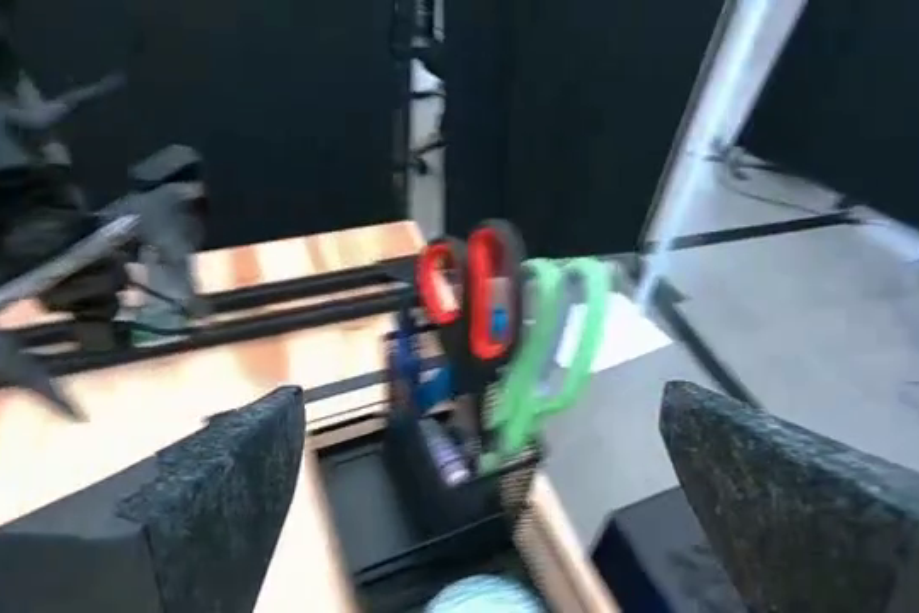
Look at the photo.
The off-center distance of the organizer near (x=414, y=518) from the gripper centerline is 2.5 cm left.
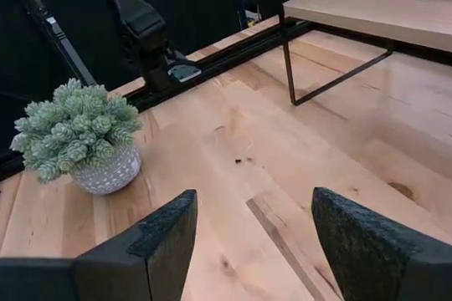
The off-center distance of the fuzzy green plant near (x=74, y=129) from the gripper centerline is 19.2 cm left.
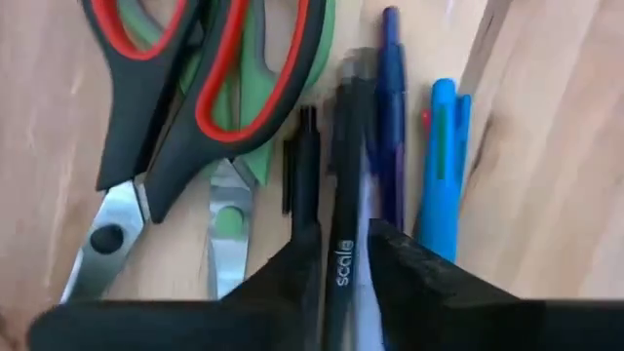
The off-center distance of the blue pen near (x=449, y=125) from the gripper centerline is 3.8 cm right.
